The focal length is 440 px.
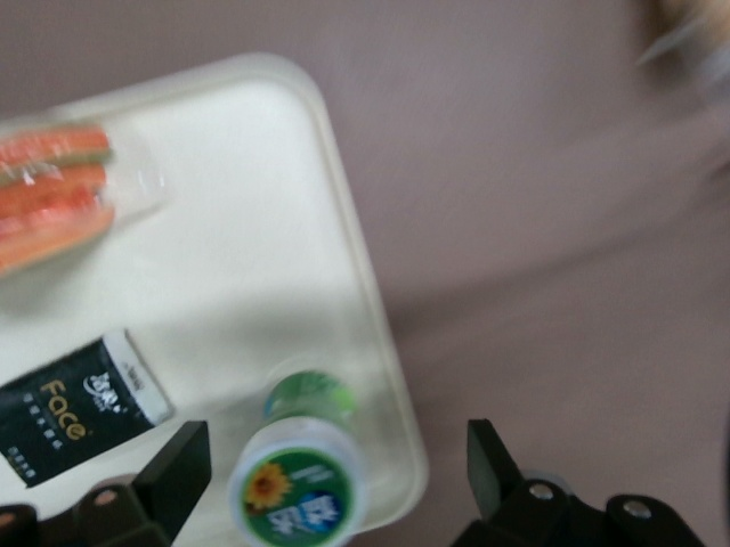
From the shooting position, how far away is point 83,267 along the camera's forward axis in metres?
0.234

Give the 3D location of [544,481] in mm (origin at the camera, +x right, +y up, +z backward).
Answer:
(39, -46, -97)

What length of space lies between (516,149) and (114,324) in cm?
24.1

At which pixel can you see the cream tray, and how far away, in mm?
[264, 227], 238 mm

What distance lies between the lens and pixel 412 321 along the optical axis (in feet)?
0.826

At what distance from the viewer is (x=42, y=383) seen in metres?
0.215

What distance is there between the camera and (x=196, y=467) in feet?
0.425

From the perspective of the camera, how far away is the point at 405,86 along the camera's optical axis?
0.236 m

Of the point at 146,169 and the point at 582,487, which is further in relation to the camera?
the point at 582,487

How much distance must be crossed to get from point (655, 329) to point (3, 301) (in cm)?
37.0

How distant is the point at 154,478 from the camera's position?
105mm

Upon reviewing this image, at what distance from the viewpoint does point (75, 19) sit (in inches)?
8.67

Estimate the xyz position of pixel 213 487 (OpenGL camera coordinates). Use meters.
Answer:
(-0.091, -0.124, -0.253)

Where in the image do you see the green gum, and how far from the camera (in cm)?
[300,480], 16.6 cm

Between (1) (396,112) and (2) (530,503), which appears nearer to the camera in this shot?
(2) (530,503)

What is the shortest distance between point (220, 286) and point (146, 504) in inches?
5.82

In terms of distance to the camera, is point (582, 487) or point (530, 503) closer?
point (530, 503)

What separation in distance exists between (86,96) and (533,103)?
0.778ft

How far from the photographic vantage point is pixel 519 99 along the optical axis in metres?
0.241
